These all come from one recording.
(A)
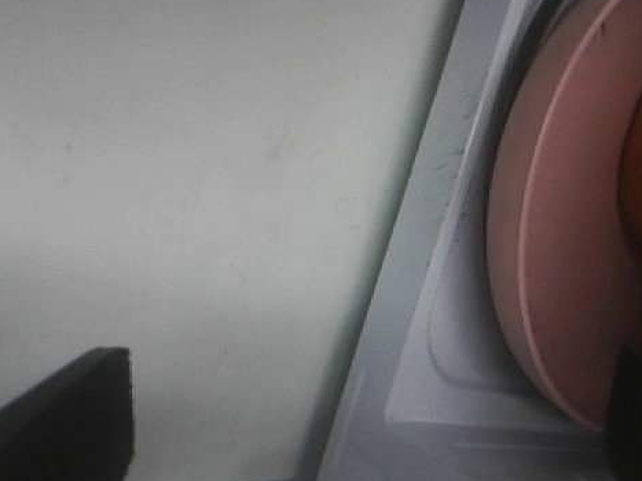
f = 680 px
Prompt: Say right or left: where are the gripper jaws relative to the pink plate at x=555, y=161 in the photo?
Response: Left

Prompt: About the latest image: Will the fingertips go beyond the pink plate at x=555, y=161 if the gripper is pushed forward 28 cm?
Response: Yes

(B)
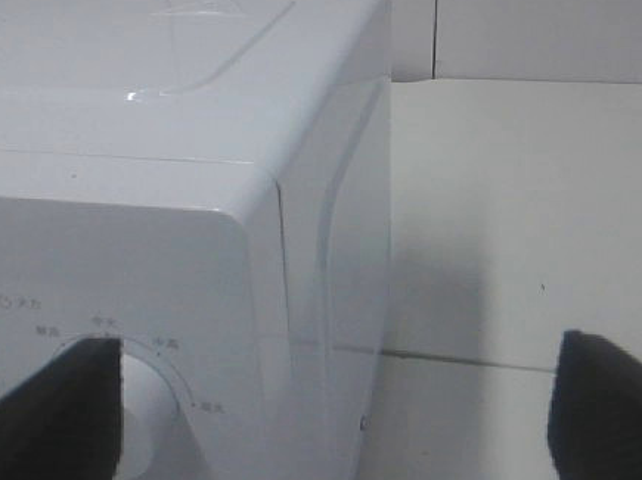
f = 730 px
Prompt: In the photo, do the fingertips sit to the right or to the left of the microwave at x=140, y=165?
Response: Right

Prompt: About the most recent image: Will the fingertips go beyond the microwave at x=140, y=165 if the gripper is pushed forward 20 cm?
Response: Yes

